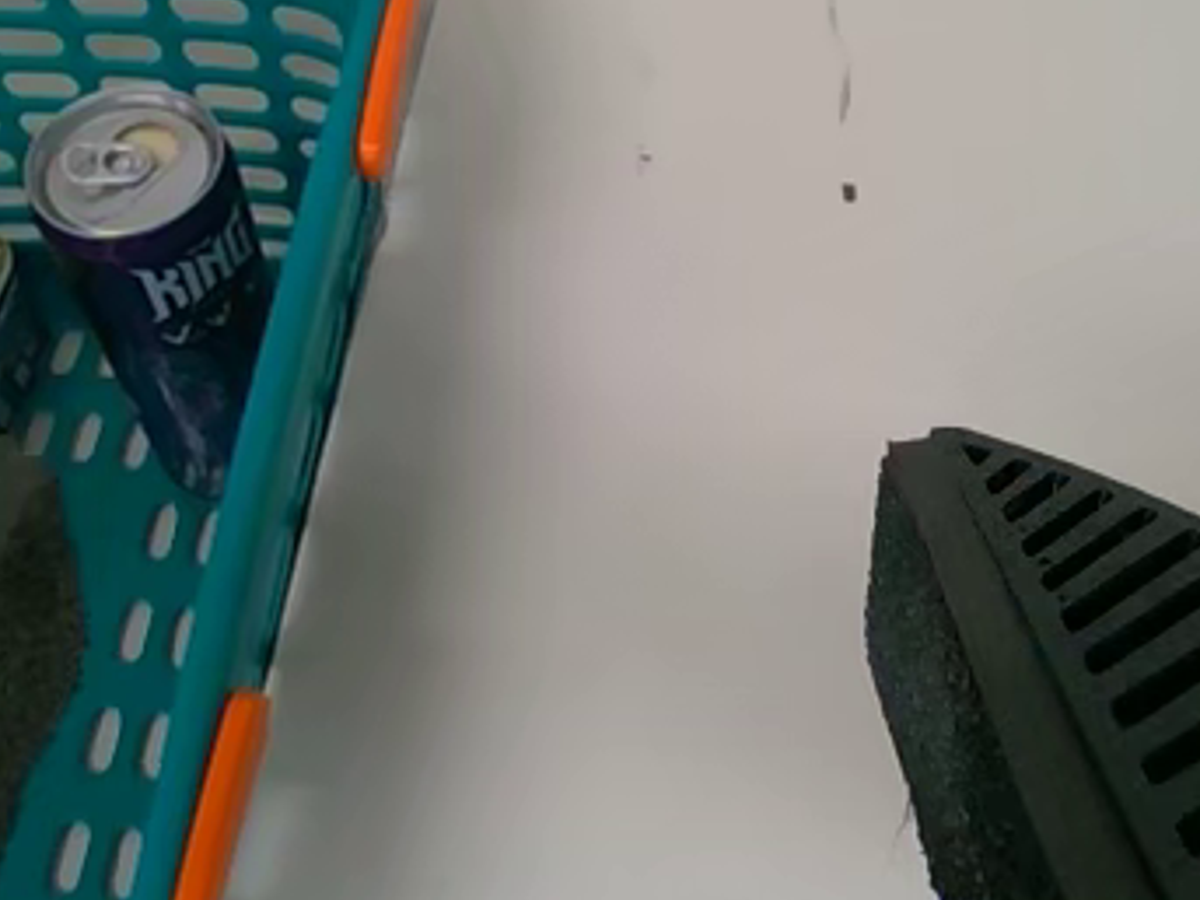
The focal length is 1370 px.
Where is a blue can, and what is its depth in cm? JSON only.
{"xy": [134, 180], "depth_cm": 36.9}
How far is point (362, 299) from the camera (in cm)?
36.6
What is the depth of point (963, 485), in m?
0.109
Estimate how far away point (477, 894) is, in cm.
28.5
